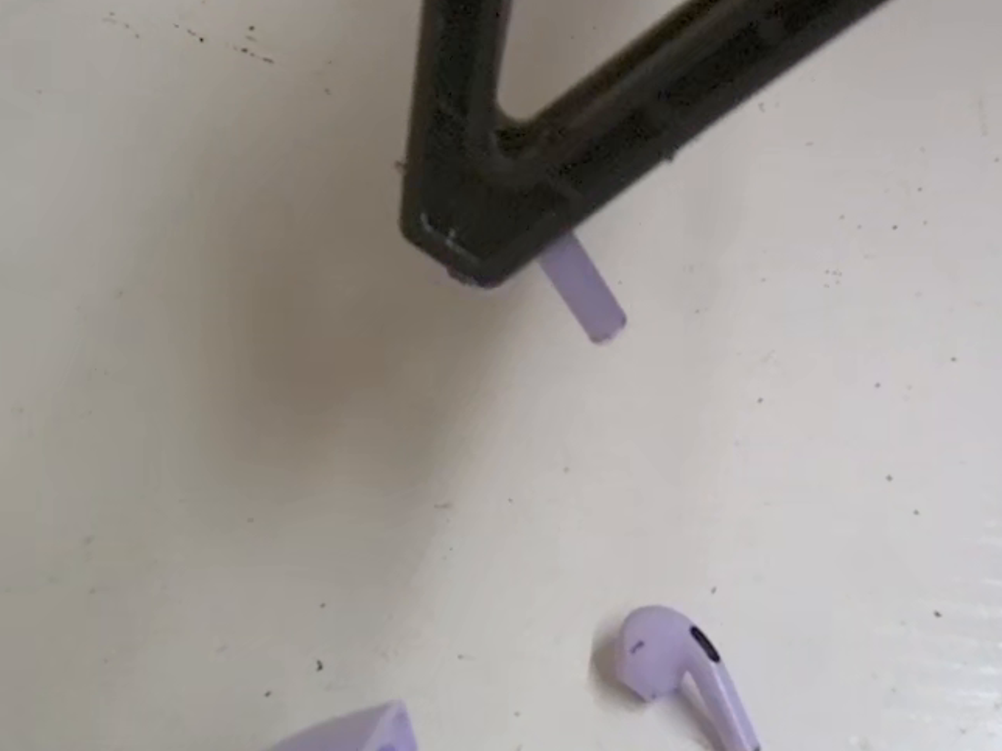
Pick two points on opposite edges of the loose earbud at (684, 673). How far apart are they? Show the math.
Physical size: about 2.9 cm
Edge pixels: (619, 629), (753, 721)
Size in the image = sqrt((753 - 619)^2 + (721 - 629)^2) = 163 px
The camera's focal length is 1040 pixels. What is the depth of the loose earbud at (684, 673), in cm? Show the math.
Depth = focal length * physical size / size in the image = 1040 * 2.9 / 163 = 18.5 cm
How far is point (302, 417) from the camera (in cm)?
24.3
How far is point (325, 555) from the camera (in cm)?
22.1
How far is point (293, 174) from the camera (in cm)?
29.9
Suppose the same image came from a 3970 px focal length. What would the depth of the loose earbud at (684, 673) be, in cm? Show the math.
Depth = focal length * physical size / size in the image = 3970 * 2.9 / 163 = 70.6 cm
